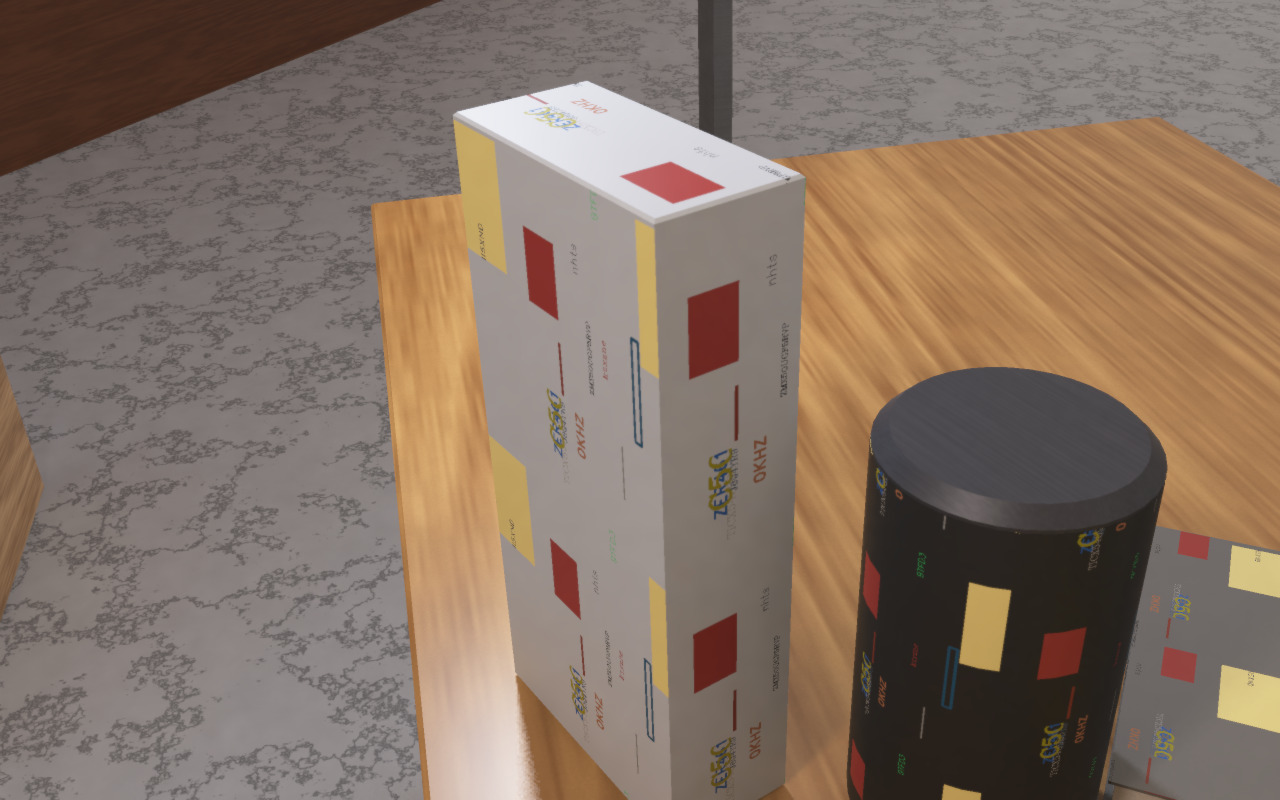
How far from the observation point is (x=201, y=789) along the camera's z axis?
4.455ft

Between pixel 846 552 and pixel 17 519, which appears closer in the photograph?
pixel 846 552

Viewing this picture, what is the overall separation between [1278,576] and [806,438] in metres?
0.18

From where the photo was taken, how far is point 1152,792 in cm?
33.8

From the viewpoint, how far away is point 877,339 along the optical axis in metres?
0.59

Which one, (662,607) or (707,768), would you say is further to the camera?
(707,768)

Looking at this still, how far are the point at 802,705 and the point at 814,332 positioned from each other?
240mm

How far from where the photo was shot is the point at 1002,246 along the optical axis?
66.8 centimetres

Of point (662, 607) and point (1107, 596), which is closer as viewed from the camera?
point (1107, 596)

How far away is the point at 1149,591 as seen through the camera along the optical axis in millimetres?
407

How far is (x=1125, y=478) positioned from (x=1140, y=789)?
0.11m

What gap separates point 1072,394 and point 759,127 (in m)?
2.82

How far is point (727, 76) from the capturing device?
2615mm

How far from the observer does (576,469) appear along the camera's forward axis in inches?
12.60

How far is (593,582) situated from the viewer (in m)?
0.33

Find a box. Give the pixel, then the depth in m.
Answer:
[641,428], 0.285 m

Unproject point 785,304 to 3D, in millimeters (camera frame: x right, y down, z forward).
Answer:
(32, -21, 284)

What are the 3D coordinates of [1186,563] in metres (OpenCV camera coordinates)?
(0.177, 0.053, 0.418)
